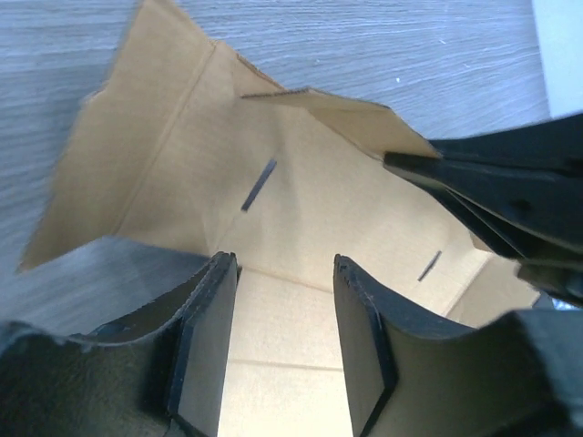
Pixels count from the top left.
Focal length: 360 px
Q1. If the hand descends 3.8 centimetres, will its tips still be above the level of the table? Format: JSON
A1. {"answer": true}

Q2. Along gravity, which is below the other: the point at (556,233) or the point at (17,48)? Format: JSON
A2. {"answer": "point at (17,48)"}

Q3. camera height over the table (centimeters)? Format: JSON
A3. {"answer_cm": 18.4}

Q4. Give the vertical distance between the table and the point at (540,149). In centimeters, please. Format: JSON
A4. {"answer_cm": 14.0}

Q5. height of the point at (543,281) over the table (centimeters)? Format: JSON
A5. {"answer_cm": 13.1}

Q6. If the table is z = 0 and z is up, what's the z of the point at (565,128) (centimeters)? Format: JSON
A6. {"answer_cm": 14.7}

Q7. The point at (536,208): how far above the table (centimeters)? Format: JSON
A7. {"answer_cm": 14.1}

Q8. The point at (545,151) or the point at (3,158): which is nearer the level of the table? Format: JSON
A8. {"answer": "point at (3,158)"}

